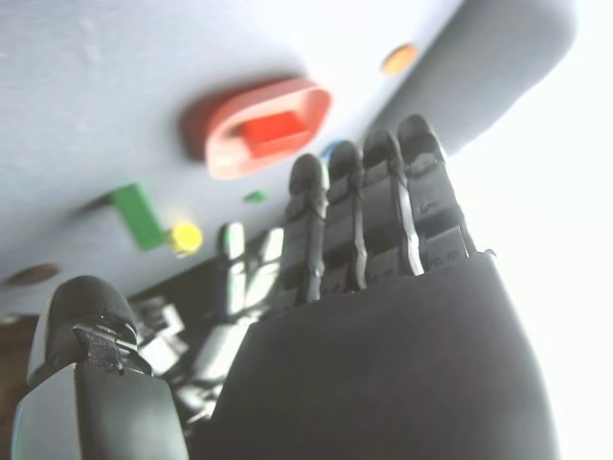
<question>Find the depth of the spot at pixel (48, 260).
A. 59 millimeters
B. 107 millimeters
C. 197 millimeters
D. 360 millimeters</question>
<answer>D</answer>
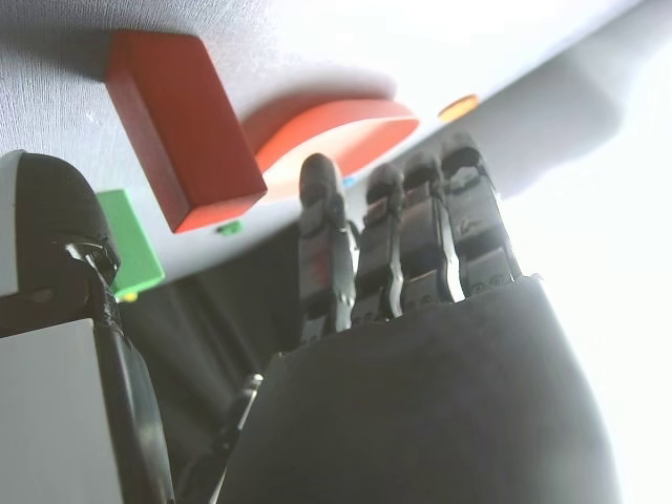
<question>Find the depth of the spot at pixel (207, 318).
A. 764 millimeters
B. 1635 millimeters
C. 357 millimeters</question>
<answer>A</answer>
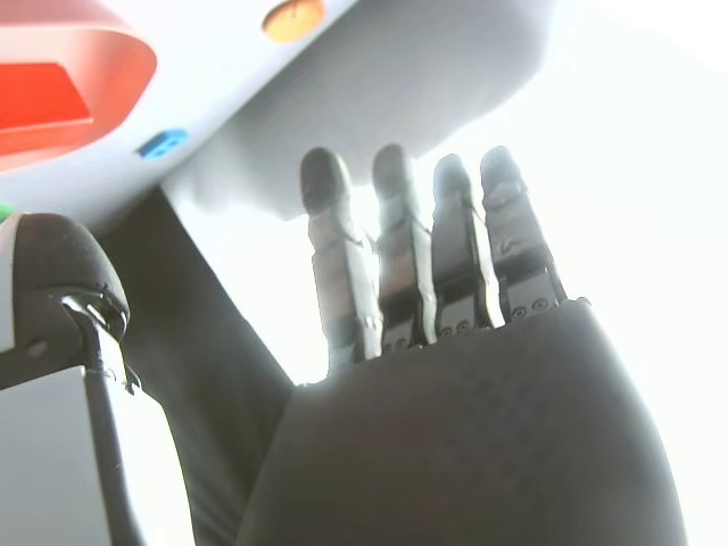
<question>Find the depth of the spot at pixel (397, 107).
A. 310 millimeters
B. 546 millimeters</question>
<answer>A</answer>
